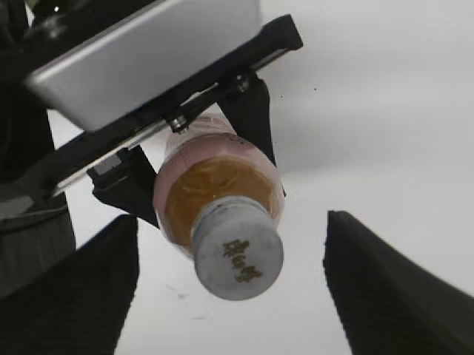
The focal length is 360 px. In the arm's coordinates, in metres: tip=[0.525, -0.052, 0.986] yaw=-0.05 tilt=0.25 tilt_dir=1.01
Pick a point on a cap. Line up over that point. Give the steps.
Cap: at (238, 248)
Spot straight below the gripper: (235, 240)
Error right in the picture ≈ 0.000 m
Error up in the picture ≈ 0.002 m
Picture right, in the arm's axes = (cos(yaw), sin(yaw)) = (cos(-0.05), sin(-0.05)) = (0.999, -0.050)
Picture up, in the arm's axes = (-sin(yaw), cos(yaw)) = (0.050, 0.999)
Move = error right × picture right + error up × picture up = 0.000 × (0.999, -0.050) + 0.002 × (0.050, 0.999) = (0.000, 0.002) m
New position = tip + move = (0.525, -0.052) + (0.000, 0.002) = (0.525, -0.050) m
Distance to move = √(0.000² + 0.002²) = 0.002 m
Lined up to begin with (within 0.02 m)? 0.002 < 0.02, so yes
